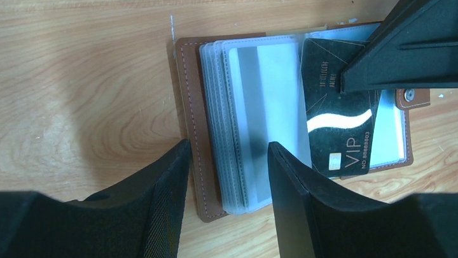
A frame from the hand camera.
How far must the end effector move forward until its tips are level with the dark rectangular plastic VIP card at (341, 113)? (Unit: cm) About 3 cm.
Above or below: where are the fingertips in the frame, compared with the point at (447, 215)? The fingertips appear above the point at (447, 215) in the frame.
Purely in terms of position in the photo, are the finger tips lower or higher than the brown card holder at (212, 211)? The finger tips are higher in the photo.
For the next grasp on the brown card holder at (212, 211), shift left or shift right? Left, no doubt.
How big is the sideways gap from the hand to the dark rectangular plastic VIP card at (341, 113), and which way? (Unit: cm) Roughly 7 cm right for the dark rectangular plastic VIP card at (341, 113).
